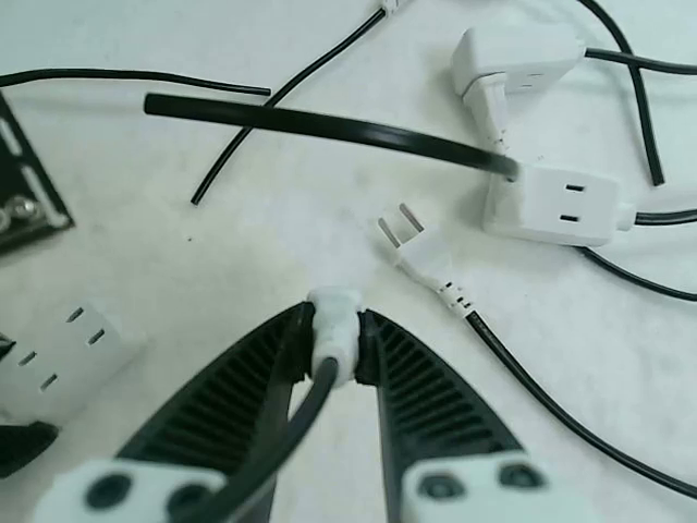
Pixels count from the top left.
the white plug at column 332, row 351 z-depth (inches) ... 5
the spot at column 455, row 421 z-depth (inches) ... 4
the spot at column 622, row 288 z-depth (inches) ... 8
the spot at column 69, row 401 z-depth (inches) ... 7
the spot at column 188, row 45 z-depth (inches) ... 10
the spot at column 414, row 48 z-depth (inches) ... 10
